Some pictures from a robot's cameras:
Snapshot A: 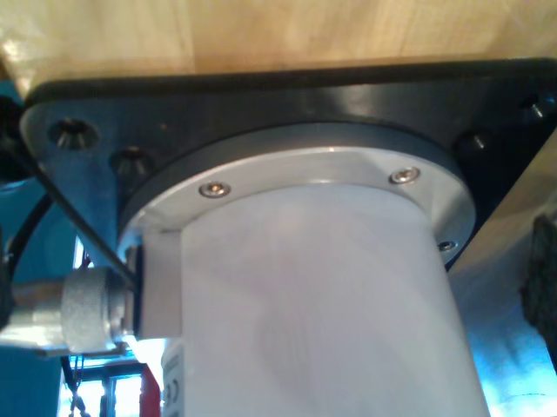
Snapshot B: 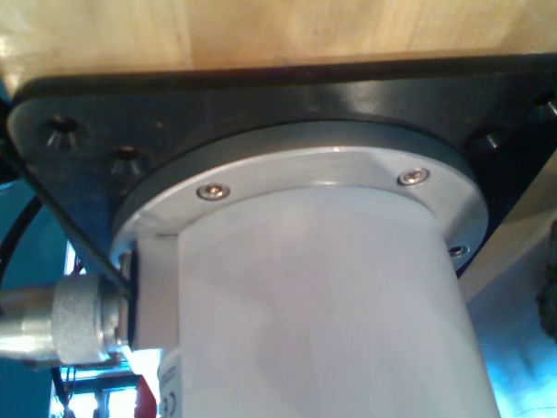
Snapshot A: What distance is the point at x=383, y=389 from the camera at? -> 13.7 centimetres
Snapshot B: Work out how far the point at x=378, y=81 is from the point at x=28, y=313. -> 11.1 centimetres
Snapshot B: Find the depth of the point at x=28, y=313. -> 15.3 centimetres
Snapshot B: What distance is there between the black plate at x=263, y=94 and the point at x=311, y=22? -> 1.9 centimetres
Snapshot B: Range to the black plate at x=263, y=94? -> 13.1 centimetres
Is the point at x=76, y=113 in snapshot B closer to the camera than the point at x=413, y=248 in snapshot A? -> Yes
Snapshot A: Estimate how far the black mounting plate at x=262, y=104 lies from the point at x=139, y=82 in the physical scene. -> 3.0 centimetres
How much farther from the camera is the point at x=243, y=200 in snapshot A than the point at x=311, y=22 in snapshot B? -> 2.8 centimetres
